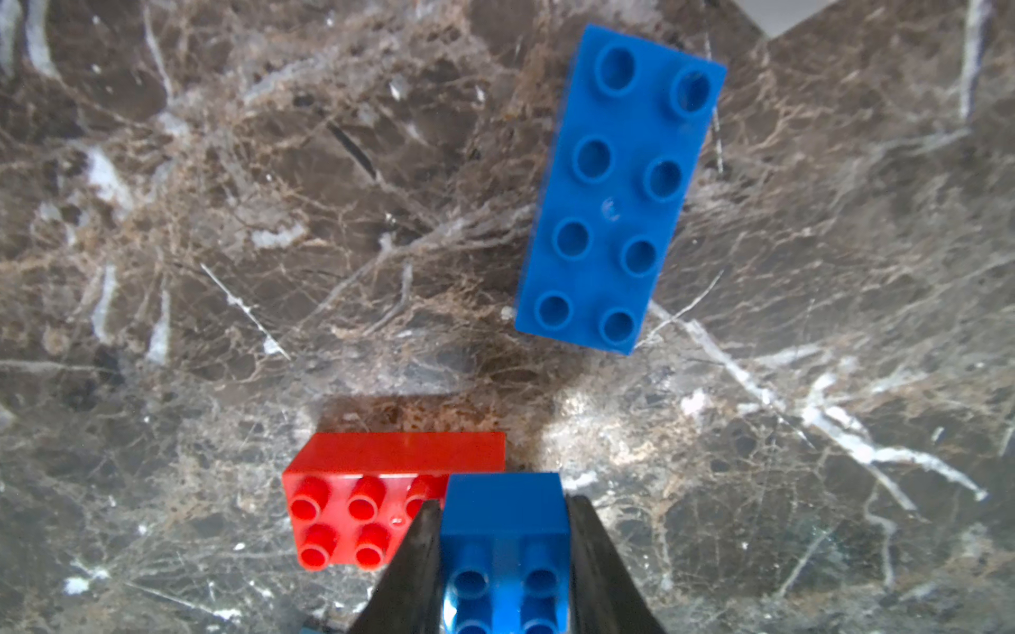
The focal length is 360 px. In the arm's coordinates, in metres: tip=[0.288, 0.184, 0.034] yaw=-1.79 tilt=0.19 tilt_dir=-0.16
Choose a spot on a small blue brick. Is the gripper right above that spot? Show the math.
Small blue brick: at (503, 511)
Spot straight below the gripper: (508, 518)
Error right in the picture: about -0.001 m
Error up in the picture: about 0.008 m
Picture right, in the arm's axes = (cos(yaw), sin(yaw)) = (cos(-1.79), sin(-1.79)) = (-0.217, -0.976)
Picture up, in the arm's axes = (-sin(yaw), cos(yaw)) = (0.976, -0.217)
Move = error right * picture right + error up * picture up = -0.001 * (-0.217, -0.976) + 0.008 * (0.976, -0.217) = (0.008, -0.001) m
Goal = tip + move = (0.288, 0.184) + (0.008, -0.001) = (0.296, 0.183) m
Length of the move = sqrt(0.008^2 + (-0.001)^2) = 0.008 m
Lined up (within 0.02 m)? 0.008 < 0.02, so yes
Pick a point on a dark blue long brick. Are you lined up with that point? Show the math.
Dark blue long brick: at (619, 186)
Spot straight below the gripper: (508, 518)
Error right in the picture: about 0.025 m
Error up in the picture: about 0.079 m
Picture right, in the arm's axes = (cos(yaw), sin(yaw)) = (cos(-1.79), sin(-1.79)) = (-0.217, -0.976)
Picture up, in the arm's axes = (-sin(yaw), cos(yaw)) = (0.976, -0.217)
Move = error right * picture right + error up * picture up = 0.025 * (-0.217, -0.976) + 0.079 * (0.976, -0.217) = (0.072, -0.042) m
Goal = tip + move = (0.288, 0.184) + (0.072, -0.042) = (0.360, 0.142) m
Length of the move = sqrt(0.072^2 + (-0.042)^2) = 0.083 m
Lined up (within 0.02 m)? 0.083 >= 0.02, so no
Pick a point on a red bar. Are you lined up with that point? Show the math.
Red bar: at (352, 495)
Spot straight below the gripper: (508, 518)
Error right in the picture: about -0.044 m
Error up in the picture: about 0.003 m
Picture right, in the arm's axes = (cos(yaw), sin(yaw)) = (cos(-1.79), sin(-1.79)) = (-0.217, -0.976)
Picture up, in the arm's axes = (-sin(yaw), cos(yaw)) = (0.976, -0.217)
Move = error right * picture right + error up * picture up = -0.044 * (-0.217, -0.976) + 0.003 * (0.976, -0.217) = (0.012, 0.042) m
Goal = tip + move = (0.288, 0.184) + (0.012, 0.042) = (0.300, 0.226) m
Length of the move = sqrt(0.012^2 + 0.042^2) = 0.044 m
Lined up (within 0.02 m)? 0.044 >= 0.02, so no
